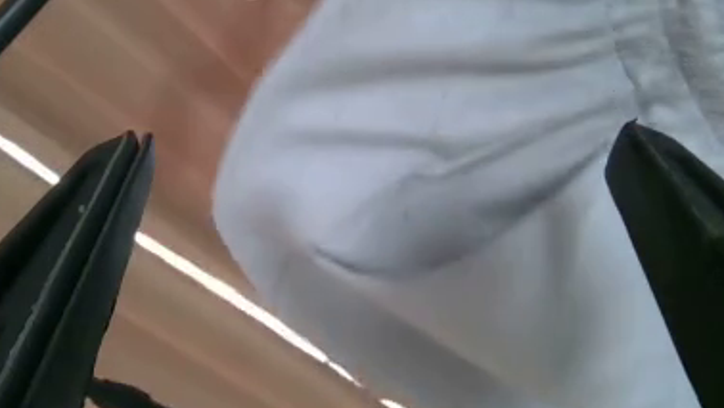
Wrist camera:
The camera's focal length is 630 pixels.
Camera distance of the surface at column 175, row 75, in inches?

30.9

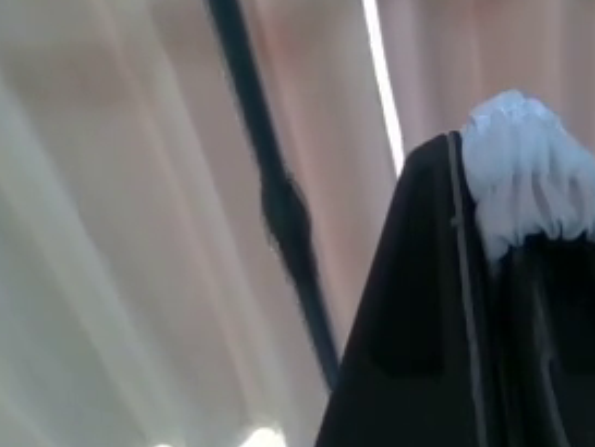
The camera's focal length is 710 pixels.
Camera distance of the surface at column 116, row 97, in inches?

32.5

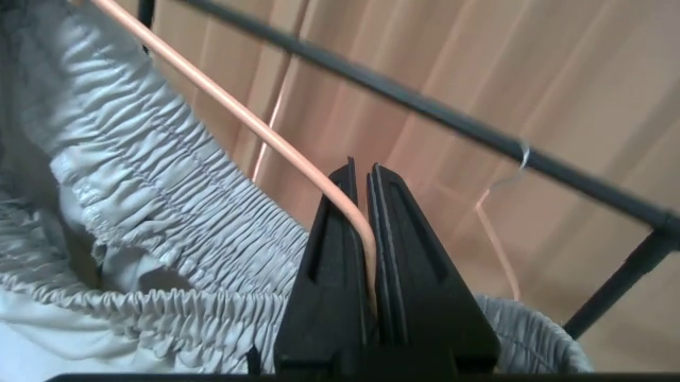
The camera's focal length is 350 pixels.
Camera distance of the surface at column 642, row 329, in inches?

27.1

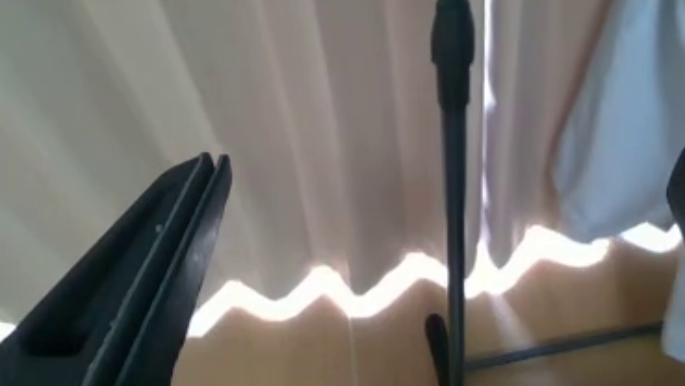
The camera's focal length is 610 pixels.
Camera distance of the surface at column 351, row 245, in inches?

45.5

